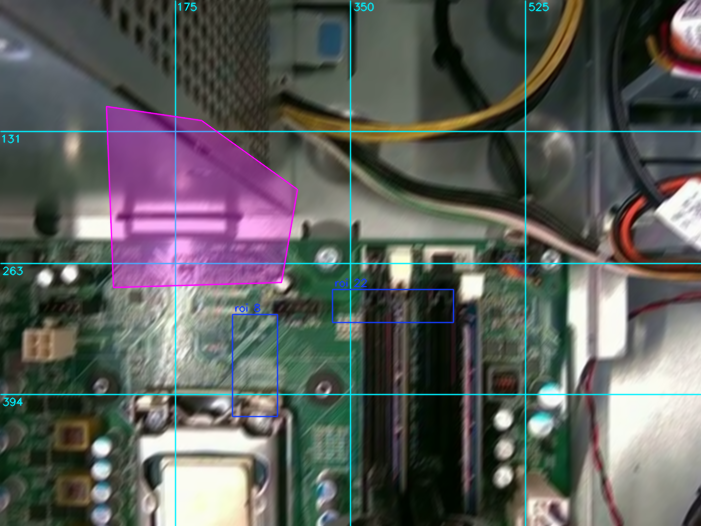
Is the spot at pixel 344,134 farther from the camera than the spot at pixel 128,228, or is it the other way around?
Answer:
The spot at pixel 128,228.
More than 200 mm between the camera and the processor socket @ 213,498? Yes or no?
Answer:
No.
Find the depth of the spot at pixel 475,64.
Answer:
187 mm.
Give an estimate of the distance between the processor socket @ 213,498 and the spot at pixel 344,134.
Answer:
122 mm.
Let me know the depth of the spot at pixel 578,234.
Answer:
164 mm.
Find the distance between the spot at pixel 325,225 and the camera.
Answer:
187 mm.
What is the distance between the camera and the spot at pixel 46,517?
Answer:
179 mm.
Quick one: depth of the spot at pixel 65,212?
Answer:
182 mm.
